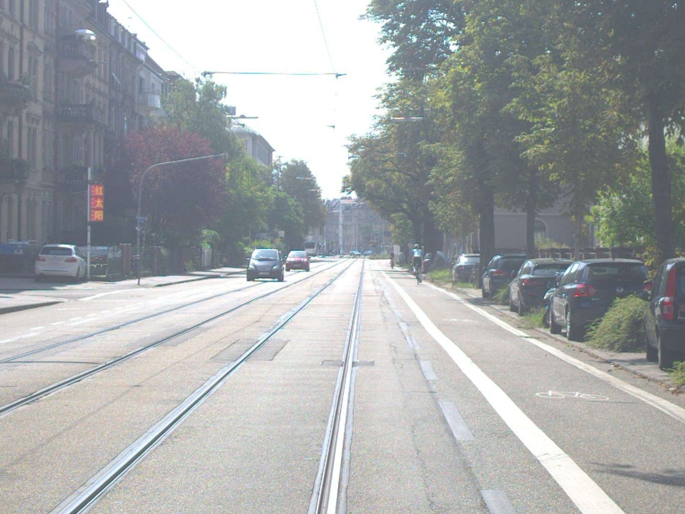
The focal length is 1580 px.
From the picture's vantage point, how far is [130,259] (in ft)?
235

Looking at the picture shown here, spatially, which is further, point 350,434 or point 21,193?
point 21,193

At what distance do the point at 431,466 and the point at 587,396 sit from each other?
6.42 meters

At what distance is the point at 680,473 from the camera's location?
11.4 m

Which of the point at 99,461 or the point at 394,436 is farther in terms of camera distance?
the point at 394,436

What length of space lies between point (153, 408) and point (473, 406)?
3.19m

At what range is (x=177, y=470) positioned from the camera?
36.0 feet

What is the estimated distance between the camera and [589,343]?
92.1 feet

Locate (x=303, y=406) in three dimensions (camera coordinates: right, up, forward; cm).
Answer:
(-38, -145, 1537)

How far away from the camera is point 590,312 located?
2854cm

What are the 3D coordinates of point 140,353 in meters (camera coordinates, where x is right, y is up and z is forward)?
(-2.87, -1.36, 22.35)

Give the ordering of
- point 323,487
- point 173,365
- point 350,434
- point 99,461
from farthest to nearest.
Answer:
1. point 173,365
2. point 350,434
3. point 99,461
4. point 323,487

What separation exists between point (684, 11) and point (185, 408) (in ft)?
39.4

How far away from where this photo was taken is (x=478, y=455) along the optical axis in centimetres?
1205

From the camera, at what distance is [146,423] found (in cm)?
1363

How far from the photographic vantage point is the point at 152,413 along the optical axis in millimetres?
14473

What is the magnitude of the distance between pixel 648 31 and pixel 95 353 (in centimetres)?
1036

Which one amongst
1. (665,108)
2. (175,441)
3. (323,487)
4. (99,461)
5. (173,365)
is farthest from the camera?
(665,108)

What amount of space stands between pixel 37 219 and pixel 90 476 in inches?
2743

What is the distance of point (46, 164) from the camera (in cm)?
7492

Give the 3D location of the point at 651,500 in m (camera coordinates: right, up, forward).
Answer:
(1.97, -1.54, 10.04)

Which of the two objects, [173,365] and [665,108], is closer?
[173,365]

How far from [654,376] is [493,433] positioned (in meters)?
8.28
